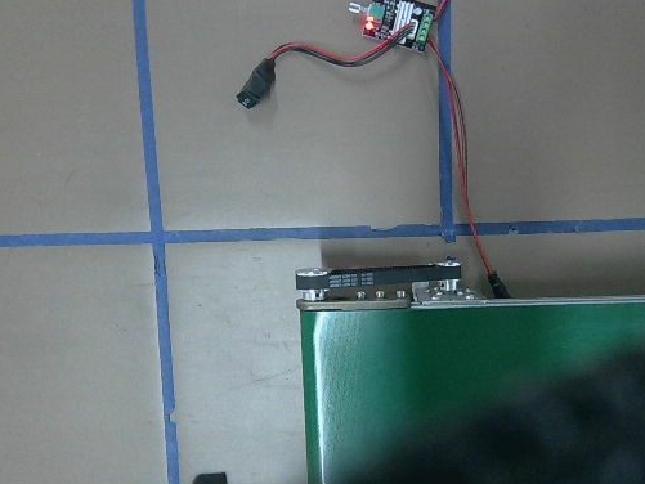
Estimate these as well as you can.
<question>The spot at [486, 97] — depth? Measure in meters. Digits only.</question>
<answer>0.471</answer>
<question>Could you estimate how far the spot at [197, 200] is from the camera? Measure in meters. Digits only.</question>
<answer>0.500</answer>
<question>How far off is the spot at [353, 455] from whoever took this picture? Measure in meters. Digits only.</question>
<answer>0.428</answer>
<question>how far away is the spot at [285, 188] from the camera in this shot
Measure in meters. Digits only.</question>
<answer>0.492</answer>
